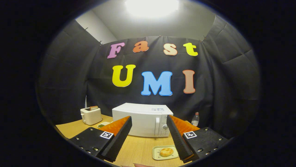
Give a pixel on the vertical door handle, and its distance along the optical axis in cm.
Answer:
[157, 126], 40.6 cm

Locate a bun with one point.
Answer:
[166, 152]

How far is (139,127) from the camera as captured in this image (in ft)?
1.38

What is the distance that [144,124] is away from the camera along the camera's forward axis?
421 millimetres

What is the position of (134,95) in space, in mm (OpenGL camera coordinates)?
(-176, -111, -824)

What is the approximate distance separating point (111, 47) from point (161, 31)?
1.63 metres

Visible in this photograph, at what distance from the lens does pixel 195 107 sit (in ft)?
2.31

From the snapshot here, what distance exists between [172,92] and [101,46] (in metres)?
1.47

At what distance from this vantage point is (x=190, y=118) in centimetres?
70.5

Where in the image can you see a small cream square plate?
(157, 154)

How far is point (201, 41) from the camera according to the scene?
828 millimetres

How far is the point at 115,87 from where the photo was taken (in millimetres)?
848

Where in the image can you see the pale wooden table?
(139, 148)

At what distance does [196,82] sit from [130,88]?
0.76 metres

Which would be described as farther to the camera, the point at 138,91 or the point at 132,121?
the point at 138,91

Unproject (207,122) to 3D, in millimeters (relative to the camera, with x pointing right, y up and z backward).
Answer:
(660, -484, -583)

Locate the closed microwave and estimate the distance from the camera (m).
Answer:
[142, 120], 0.423 m

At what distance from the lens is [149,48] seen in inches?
35.63

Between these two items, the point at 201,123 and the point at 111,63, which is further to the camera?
the point at 111,63

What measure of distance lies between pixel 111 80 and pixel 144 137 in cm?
79.2

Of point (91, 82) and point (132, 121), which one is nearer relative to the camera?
point (132, 121)

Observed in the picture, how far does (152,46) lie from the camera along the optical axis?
0.91m
